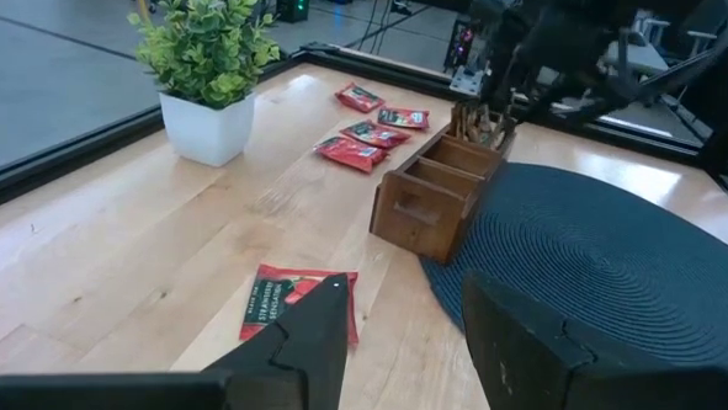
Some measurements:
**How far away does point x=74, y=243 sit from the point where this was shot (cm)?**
Maybe 30.2 centimetres.

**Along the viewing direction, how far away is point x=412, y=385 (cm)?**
24.8 centimetres.

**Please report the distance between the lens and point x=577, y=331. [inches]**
Its depth is about 2.7 inches.

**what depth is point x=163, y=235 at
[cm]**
That's 32.2 centimetres.

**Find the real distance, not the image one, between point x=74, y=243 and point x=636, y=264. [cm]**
It's about 49.7 centimetres.

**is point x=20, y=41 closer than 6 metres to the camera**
yes

